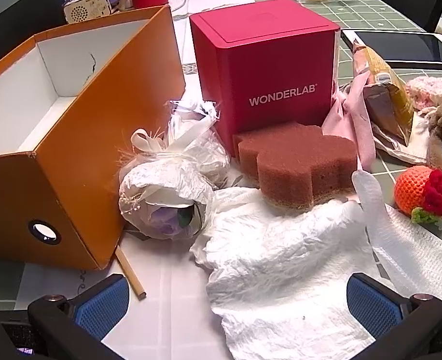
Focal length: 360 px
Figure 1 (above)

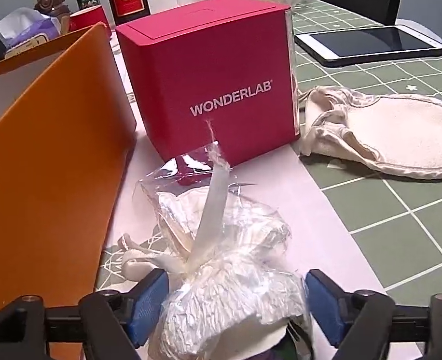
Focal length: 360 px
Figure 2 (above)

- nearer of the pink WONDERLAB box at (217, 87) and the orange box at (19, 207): The orange box.
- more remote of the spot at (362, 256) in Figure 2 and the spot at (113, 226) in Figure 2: The spot at (113, 226) in Figure 2.
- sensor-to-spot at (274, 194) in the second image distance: 26 cm.
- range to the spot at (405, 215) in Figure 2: 22 cm.
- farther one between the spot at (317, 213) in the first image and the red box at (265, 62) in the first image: The red box at (265, 62) in the first image.
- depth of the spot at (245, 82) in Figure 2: 26 cm.
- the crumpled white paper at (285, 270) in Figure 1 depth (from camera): 23 cm.
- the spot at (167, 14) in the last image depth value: 29 cm.
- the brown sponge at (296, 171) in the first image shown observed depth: 24 cm.
